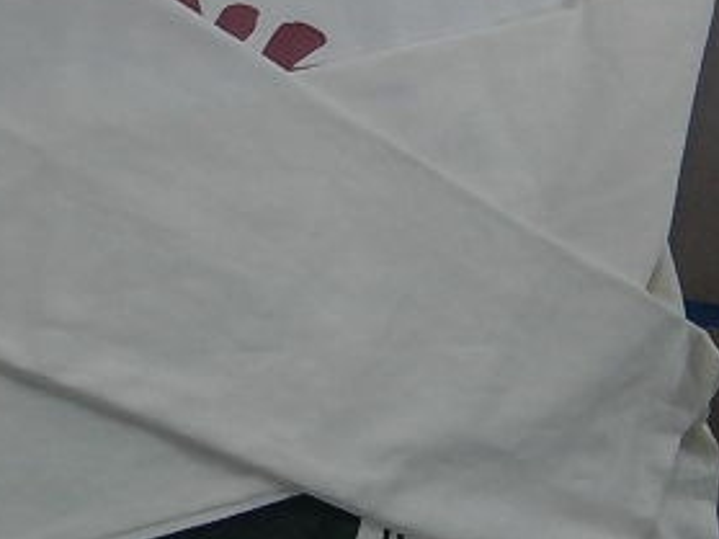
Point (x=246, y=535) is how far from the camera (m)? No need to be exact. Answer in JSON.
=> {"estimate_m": 0.39}
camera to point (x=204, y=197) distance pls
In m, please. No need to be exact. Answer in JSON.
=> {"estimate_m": 0.39}
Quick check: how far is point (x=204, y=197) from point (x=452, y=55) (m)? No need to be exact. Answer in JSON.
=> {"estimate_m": 0.12}
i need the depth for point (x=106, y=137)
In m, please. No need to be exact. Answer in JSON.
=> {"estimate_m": 0.38}
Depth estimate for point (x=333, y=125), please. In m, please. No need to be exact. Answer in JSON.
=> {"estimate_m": 0.42}
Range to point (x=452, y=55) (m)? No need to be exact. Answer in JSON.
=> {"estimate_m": 0.46}
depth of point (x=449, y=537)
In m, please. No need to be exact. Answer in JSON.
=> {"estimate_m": 0.43}
